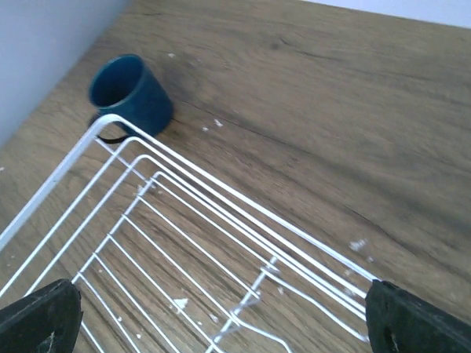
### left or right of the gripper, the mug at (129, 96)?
left

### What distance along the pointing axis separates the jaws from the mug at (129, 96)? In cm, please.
31.8

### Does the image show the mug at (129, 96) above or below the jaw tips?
above

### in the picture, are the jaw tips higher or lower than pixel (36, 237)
lower

